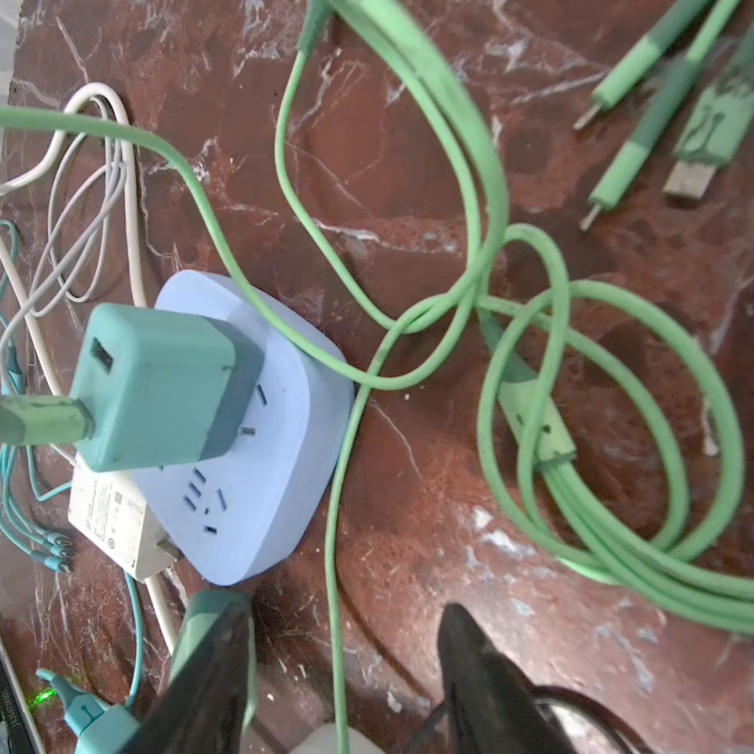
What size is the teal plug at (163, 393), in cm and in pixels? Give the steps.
Real span ~ 4.3 cm
Edges: (154, 466), (175, 312)
Span in pixels = sqrt((175 - 154)**2 + (466 - 312)**2) = 155 px
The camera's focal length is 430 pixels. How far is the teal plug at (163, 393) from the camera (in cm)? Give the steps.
Distance from the camera = focal length * real span / span in pixels = 430 * 4.3 / 155 = 11.9 cm
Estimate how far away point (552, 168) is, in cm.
11.8
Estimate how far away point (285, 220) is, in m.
0.178
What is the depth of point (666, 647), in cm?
10.5
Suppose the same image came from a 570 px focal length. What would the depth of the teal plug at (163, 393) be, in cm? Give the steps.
Distance from the camera = focal length * real span / span in pixels = 570 * 4.3 / 155 = 15.8 cm
